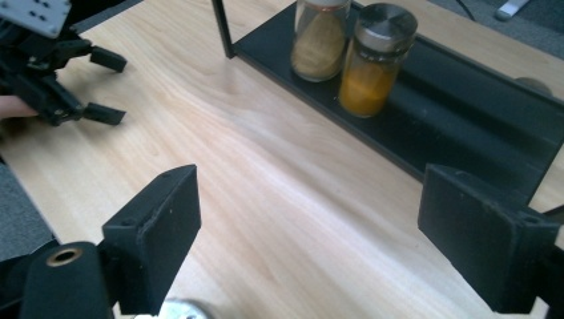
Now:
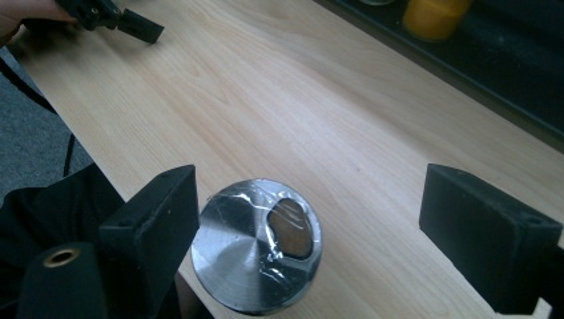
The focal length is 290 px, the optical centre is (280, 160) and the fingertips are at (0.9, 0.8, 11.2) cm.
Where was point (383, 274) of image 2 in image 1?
out of view
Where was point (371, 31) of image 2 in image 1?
[312, 105]
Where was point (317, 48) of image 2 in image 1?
[264, 123]
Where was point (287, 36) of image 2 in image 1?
[238, 112]
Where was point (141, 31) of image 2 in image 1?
[104, 118]
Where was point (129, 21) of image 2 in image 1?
[93, 112]
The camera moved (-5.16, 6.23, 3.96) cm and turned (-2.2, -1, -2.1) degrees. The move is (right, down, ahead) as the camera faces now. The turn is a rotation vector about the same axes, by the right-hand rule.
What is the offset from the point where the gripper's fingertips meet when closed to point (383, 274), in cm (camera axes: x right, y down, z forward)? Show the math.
Same point in image 1: out of view, so can't triangulate
Estimated depth ≈ 20.8 cm
Right of the camera = (x - centre x) × depth / focal length = (383 - 280) × 20.8 / 290 = 7.4 cm
Down from the camera = (y - centre y) × depth / focal length = (274 - 160) × 20.8 / 290 = 8.2 cm
From the fingertips = (right, down, depth) - fingertips = (7.4, 8.2, 20.8) - (0.9, 0.8, 11.2) = (6.5, 7.4, 9.6) cm
If I closed now, would that point be between the fingertips? no
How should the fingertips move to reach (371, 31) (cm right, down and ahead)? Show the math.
Same point in image 1: (312, 105)
Lens distortion: small
With the camera's turn undone = (312, 105) rotated by (2.2, 1, 2.1) degrees = (320, 95)
Disparity in y = 95 - 31 = 64 px
Pixels from centre = 95 - 160 = -65 px
Depth = (focal length × move down - pixels from centre × move ahead) / disparity = (290 × 6.23 - (-65) × 3.96) / 64 = (1806.7 - (-257.4)) / 64 = 2064.1 / 64 = 32.3 cm
Right of the camera = (x - centre x) × depth / focal length = (371 - 280) × 32.3 / 290 = 10.1 cm
Down from the camera = (y - centre y) × depth / focal length = (31 - 160) × 32.3 / 290 = -14.4 cm
From the fingertips = (right, down, depth) - fingertips = (10.1, -14.4, 32.3) - (0.9, 0.8, 11.2) = (9.2, -15.2, 21.1) cm
If I closed now, would that point be between the fingertips? no
